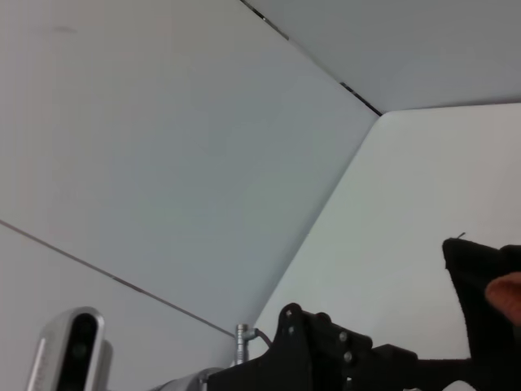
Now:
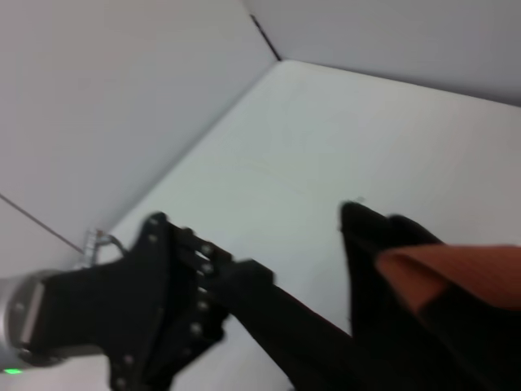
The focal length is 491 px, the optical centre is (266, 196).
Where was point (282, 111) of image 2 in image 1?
[392, 163]
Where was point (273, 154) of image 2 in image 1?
[392, 208]
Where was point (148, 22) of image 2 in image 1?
[250, 119]
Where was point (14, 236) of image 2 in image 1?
[177, 336]
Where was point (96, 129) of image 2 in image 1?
[226, 224]
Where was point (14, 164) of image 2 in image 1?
[165, 271]
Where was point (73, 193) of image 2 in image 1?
[219, 286]
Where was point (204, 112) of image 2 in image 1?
[318, 183]
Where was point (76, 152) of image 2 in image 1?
[214, 249]
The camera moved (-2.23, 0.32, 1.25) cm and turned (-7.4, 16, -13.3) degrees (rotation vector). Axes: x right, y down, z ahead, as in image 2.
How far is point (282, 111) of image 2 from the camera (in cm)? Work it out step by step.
In image 1: (392, 163)
Lens distortion: small
Without the rotation = (392, 163) rotated by (7.4, -16, 13.3) degrees = (265, 115)
Shift in x = 265 − 282 = -17 px
Pixels from centre = 265 − 266 = -1 px
Depth = (focal length × move right − pixels from centre × move ahead) ÷ shift = (491 × (-2.23) − (-1) × 1.25) ÷ (-17) = (-1094.93 − (-1.25)) ÷ (-17) = -1093.68 ÷ (-17) = 64.3 cm
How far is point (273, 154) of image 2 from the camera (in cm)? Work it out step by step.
In image 1: (392, 208)
Lens distortion: small
Without the rotation = (392, 208) rotated by (7.4, -16, 13.3) degrees = (255, 157)
Shift in x = 255 − 273 = -18 px
Pixels from centre = 255 − 266 = -11 px
Depth = (focal length × move right − pixels from centre × move ahead) ÷ shift = (491 × (-2.23) − (-11) × 1.25) ÷ (-18) = (-1094.93 − (-13.75)) ÷ (-18) = -1081.18 ÷ (-18) = 60.1 cm
